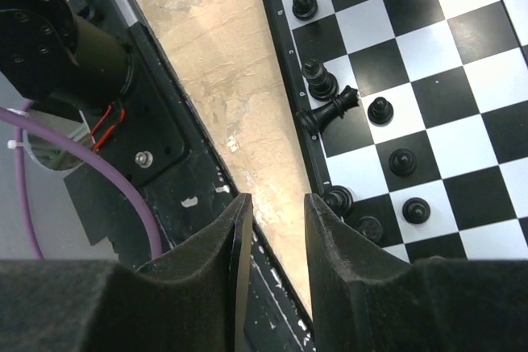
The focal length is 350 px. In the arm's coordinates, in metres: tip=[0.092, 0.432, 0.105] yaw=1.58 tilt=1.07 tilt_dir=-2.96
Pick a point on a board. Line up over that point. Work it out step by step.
Board: pixel (477, 42)
Spot straight below the gripper: (317, 205)
Gap right in the image ≈ 0.101 m
Gap up in the image ≈ 0.096 m
Image right, in the arm's axes = (cos(yaw), sin(yaw)) = (cos(1.58), sin(1.58)) = (-0.009, 1.000)
Image up, in the arm's axes = (-sin(yaw), cos(yaw)) = (-1.000, -0.009)
Move = gap right × image right + gap up × image up = 0.101 × (-0.009, 1.000) + 0.096 × (-1.000, -0.009) = (-0.097, 0.100) m
Goal = tip + move = (0.092, 0.432) + (-0.097, 0.100) = (-0.005, 0.532) m
Distance to move = √((-0.097)² + 0.100²) = 0.139 m
Lined up before the move (within 0.02 m)? 0.139 ≥ 0.02, so no
